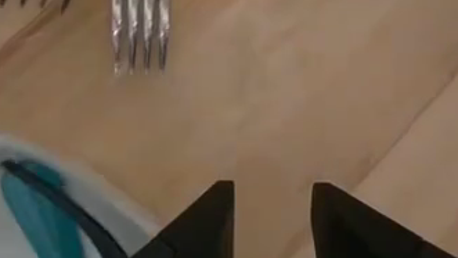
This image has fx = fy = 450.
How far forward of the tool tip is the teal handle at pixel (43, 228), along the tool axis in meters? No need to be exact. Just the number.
0.04

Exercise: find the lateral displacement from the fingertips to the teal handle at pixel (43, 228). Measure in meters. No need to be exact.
left 0.08

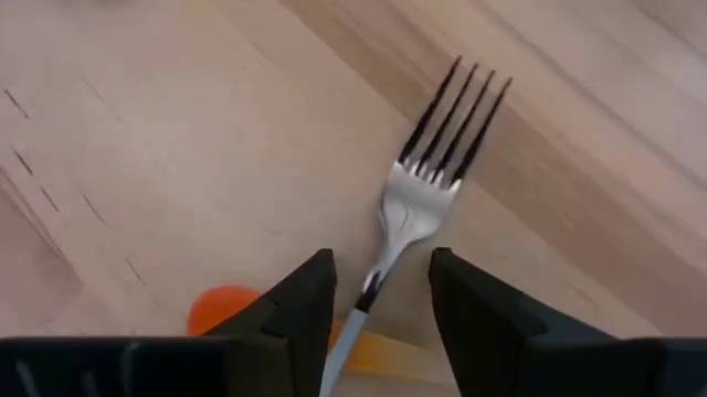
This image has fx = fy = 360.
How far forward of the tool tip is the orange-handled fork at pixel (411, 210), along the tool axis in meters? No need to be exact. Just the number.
0.01

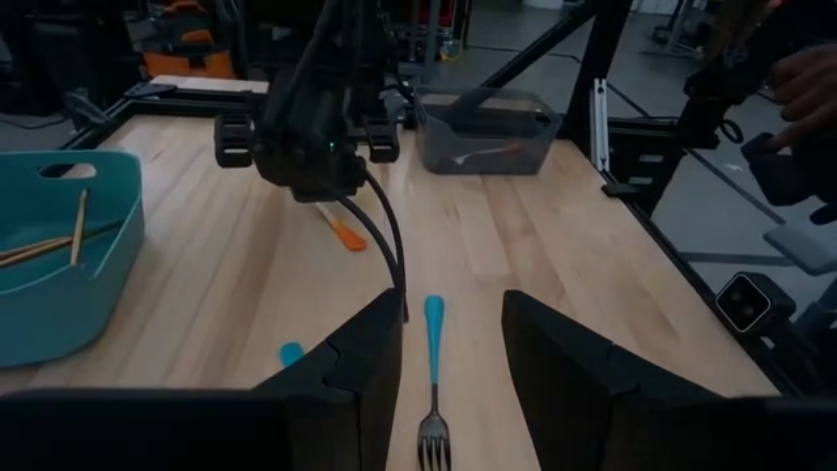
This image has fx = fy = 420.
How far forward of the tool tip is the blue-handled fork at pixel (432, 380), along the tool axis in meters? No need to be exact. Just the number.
0.18

